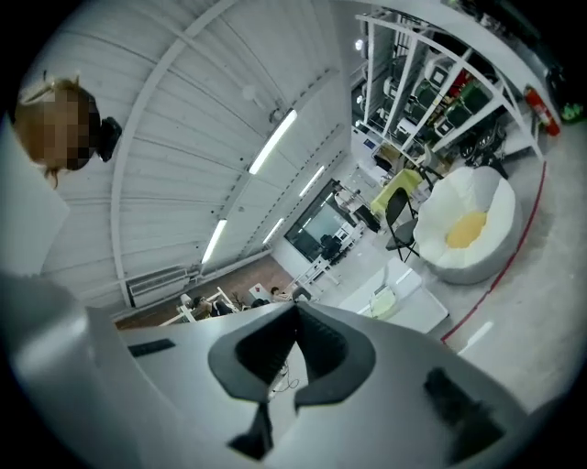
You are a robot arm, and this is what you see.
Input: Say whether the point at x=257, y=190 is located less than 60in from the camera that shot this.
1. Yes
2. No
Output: 2
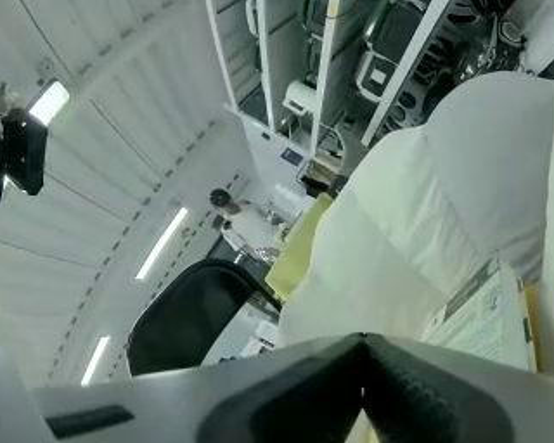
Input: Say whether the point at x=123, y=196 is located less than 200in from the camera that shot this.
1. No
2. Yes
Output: 2
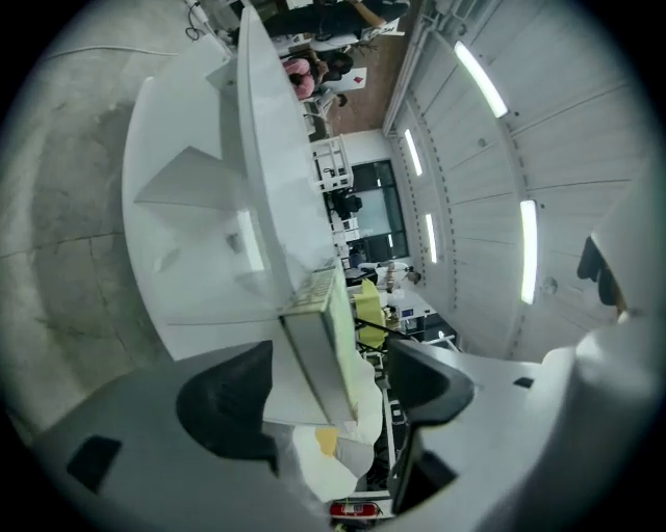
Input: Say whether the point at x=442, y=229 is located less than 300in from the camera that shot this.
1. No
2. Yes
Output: 2
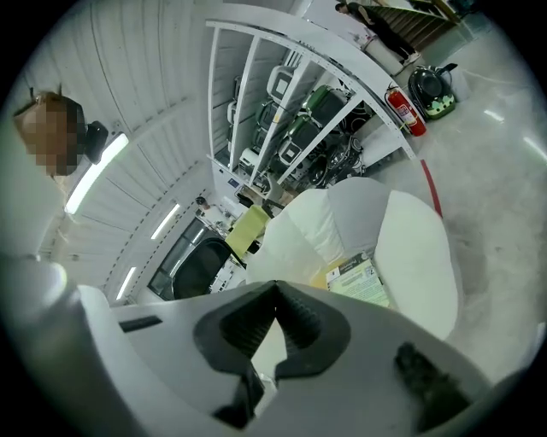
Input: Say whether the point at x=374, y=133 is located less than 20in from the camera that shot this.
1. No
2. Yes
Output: 1
